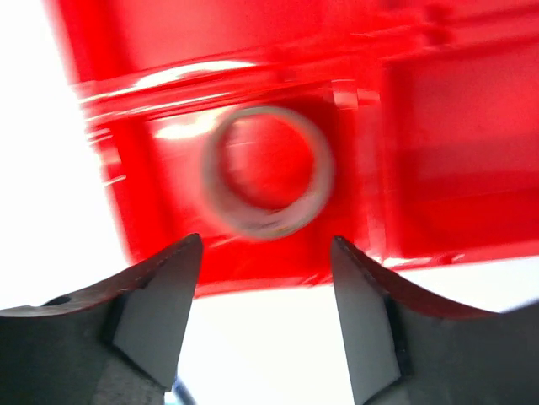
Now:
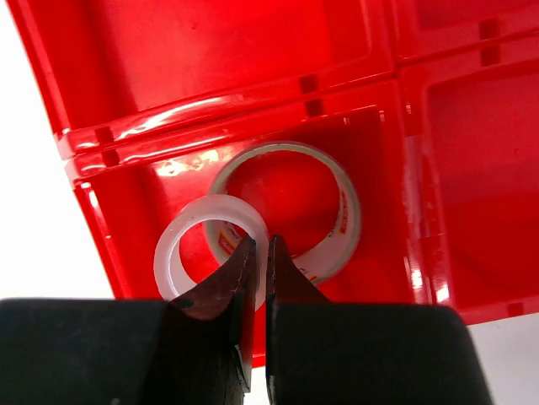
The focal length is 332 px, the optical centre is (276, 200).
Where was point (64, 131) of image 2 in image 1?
[80, 85]
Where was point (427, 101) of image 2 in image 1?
[380, 74]
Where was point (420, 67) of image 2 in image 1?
[376, 45]
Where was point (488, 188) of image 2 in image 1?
[451, 158]
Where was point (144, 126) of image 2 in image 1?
[146, 83]
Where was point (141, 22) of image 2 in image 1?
out of view
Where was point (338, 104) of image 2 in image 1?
[305, 73]
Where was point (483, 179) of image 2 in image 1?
[447, 150]
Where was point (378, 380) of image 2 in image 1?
on the gripper
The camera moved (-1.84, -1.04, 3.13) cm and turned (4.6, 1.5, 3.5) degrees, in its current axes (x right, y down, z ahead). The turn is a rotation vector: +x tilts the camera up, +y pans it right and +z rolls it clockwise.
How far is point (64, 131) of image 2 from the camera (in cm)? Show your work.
Match in image 1: (80, 85)
Lens distortion: small
With the camera's turn undone = (80, 85) rotated by (-4.6, -1.5, -3.5) degrees = (67, 125)
Disparity in y = 125 - 131 = -6 px, too small to triangulate
Estimated depth ≈ 17.5 cm
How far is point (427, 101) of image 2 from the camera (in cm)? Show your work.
Match in image 1: (380, 74)
Lens distortion: small
With the camera's turn undone = (380, 74) rotated by (-4.6, -1.5, -3.5) degrees = (361, 99)
Disparity in x = 361 - 427 = -66 px
Pixels from centre = 361 - 276 = 85 px
Depth = (focal length * move right - pixels from centre * move ahead) / disparity = (332 * (-1.84) - 85 * 3.13) / (-66) = (-610.88 - 266.05) / (-66) = -876.93 / (-66) = 13.3 cm
